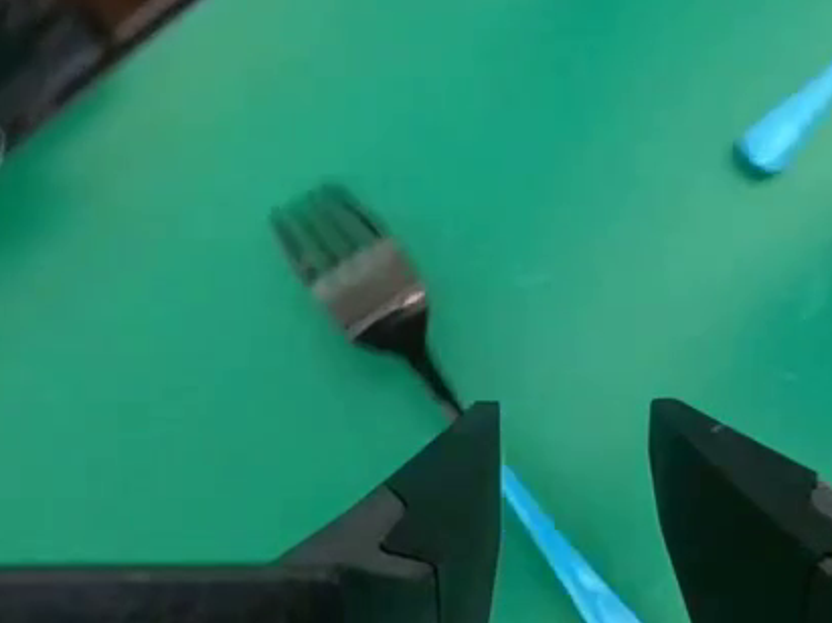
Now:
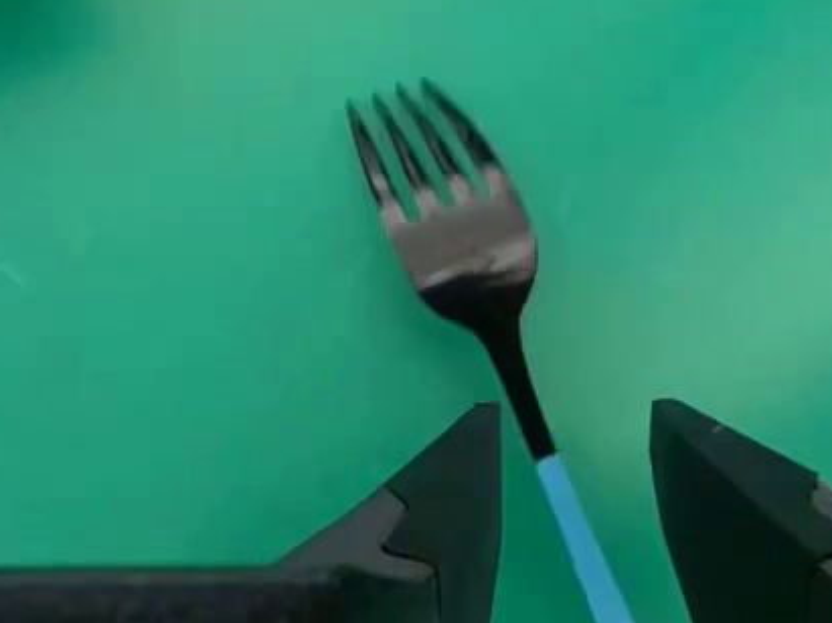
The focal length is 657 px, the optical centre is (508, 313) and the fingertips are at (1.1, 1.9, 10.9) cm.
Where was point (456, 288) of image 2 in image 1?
[378, 325]
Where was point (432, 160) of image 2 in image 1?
[341, 242]
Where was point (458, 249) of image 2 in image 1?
[375, 300]
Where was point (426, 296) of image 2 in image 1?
[360, 338]
